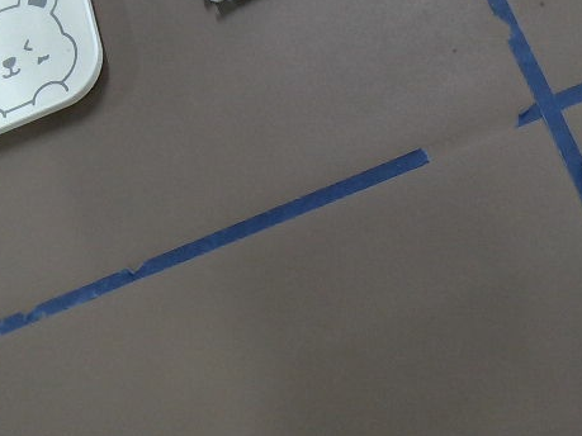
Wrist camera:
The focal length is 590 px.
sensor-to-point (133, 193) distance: 37.9 centimeters
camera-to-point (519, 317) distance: 31.3 centimeters
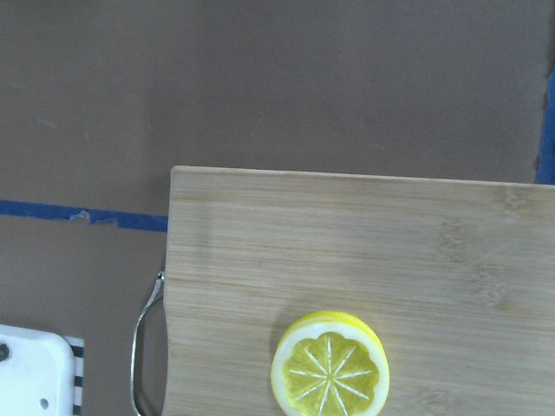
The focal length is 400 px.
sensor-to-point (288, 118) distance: 23.7 centimeters
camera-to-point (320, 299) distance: 22.0 centimeters
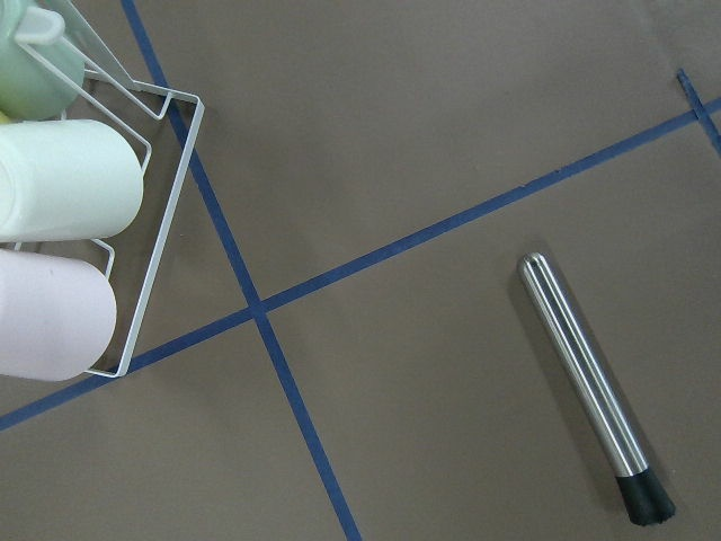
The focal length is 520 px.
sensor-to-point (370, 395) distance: 39.7 centimeters
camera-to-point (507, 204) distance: 42.1 centimeters
